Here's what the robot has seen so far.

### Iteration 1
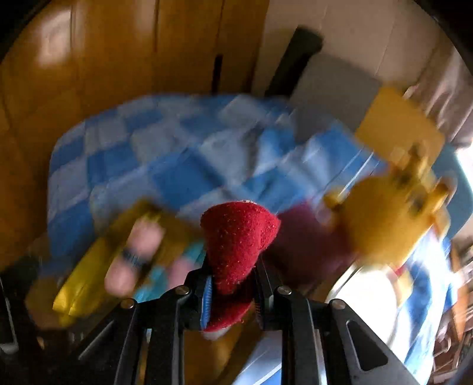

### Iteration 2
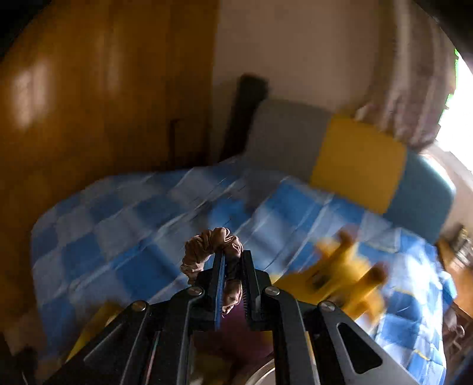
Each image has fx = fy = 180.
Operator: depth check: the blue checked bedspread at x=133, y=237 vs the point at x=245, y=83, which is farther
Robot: point at x=245, y=83
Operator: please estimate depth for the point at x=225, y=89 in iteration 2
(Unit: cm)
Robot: 108.0
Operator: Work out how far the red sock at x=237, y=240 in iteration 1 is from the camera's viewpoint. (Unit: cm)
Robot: 9.9
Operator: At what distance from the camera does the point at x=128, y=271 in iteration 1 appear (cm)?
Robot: 23.2
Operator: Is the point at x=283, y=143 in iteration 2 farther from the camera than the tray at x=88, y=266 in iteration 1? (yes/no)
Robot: Yes
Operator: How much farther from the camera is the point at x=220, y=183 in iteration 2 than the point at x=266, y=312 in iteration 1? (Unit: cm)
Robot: 60.7
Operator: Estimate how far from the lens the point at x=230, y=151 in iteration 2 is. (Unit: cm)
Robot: 104.9
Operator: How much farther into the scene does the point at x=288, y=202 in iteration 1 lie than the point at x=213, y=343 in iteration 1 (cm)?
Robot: 16.8
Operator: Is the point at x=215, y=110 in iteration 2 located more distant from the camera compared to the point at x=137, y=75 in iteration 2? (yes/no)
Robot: Yes
